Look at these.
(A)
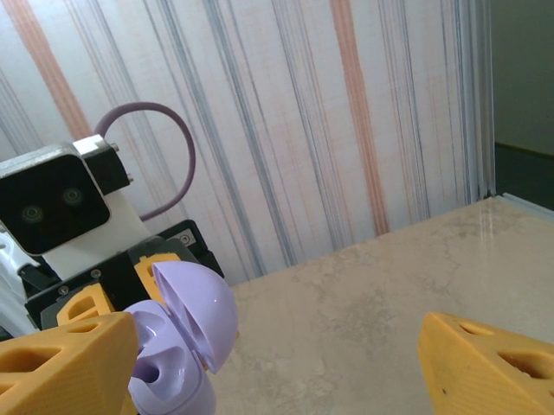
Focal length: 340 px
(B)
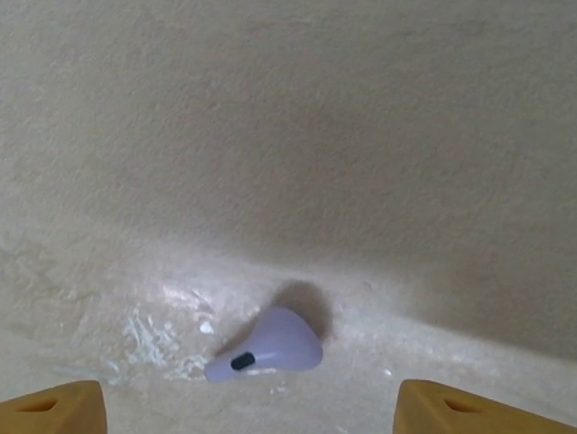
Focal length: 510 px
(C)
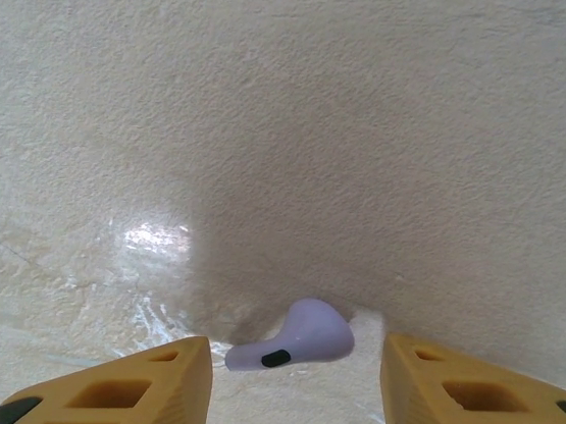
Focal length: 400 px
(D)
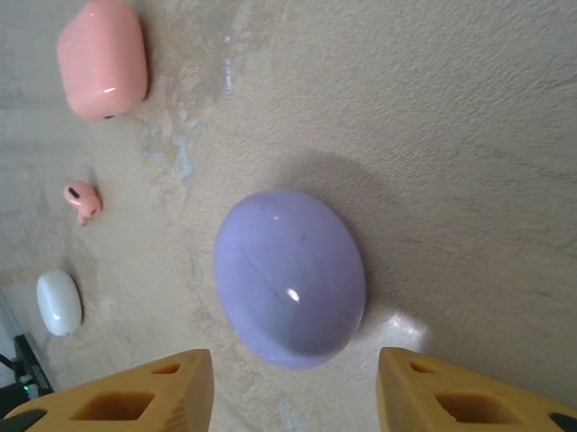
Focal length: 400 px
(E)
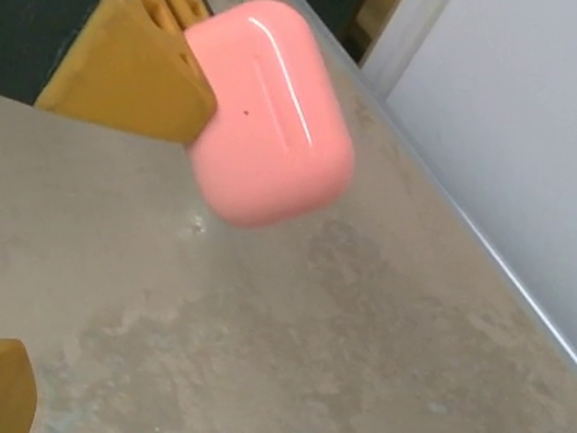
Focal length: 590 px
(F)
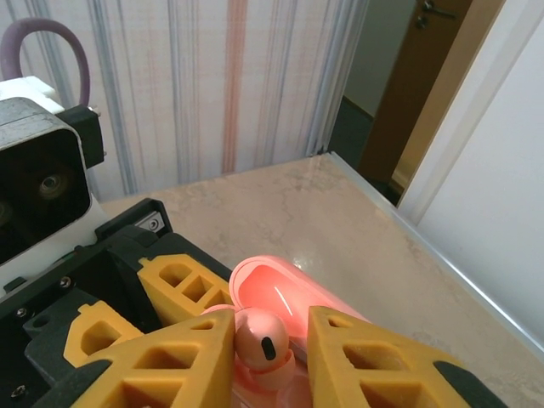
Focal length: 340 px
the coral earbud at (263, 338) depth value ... 86 mm
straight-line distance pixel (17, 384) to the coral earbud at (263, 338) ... 106 mm
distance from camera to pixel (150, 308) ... 147 mm
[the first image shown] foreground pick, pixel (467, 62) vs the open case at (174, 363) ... the open case at (174, 363)
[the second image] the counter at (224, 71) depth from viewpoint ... 107 mm
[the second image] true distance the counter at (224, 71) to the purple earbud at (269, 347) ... 60 mm
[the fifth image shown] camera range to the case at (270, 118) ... 153 mm
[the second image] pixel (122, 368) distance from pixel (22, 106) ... 76 mm
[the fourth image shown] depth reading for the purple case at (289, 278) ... 99 mm
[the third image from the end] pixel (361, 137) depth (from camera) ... 99 mm
